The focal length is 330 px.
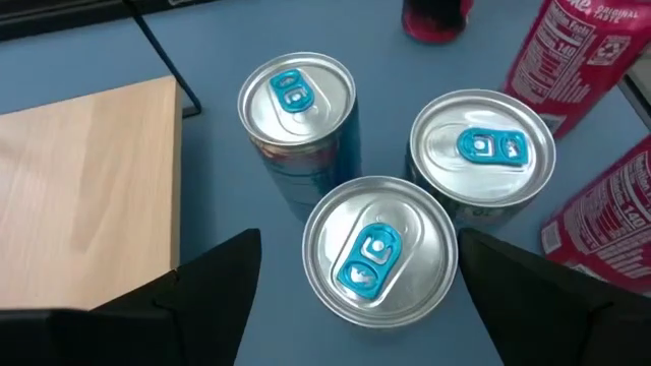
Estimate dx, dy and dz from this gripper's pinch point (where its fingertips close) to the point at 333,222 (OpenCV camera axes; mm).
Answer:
(-8, -6, 7)

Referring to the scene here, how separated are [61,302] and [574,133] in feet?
1.275

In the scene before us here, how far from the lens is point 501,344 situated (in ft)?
0.274

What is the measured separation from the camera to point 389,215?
115 mm

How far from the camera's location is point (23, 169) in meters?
0.252

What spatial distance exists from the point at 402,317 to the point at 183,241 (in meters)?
0.210

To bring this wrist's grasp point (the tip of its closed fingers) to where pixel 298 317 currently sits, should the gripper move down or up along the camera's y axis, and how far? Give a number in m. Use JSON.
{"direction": "down", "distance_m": 0.071}

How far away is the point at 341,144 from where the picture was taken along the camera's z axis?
14.5 cm

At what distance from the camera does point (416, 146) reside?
0.126 metres

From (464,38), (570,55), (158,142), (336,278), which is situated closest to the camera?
(336,278)

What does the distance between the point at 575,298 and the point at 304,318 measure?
0.189 m

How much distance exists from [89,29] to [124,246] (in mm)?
339

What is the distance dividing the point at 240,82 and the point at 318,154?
0.228m

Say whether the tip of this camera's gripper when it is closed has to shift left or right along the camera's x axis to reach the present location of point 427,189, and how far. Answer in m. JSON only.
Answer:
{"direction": "right", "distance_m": 0.027}

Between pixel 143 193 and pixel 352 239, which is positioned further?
pixel 143 193

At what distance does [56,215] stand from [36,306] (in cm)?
6.2

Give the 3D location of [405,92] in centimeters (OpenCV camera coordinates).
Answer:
(7.1, -8.7, 30.4)

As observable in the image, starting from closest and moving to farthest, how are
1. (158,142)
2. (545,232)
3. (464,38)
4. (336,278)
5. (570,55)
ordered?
(336,278), (570,55), (545,232), (158,142), (464,38)

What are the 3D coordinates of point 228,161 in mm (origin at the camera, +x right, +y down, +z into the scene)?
(-88, -22, 290)

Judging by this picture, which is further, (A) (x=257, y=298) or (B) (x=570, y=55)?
(A) (x=257, y=298)

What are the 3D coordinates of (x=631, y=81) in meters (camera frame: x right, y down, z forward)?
(0.262, -0.090, 0.282)

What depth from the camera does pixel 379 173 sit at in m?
0.268

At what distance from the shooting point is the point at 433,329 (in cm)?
21.4

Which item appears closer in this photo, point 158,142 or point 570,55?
point 570,55

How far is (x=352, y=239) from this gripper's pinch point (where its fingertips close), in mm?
4

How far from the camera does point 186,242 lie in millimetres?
258

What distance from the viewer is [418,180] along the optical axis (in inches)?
4.94
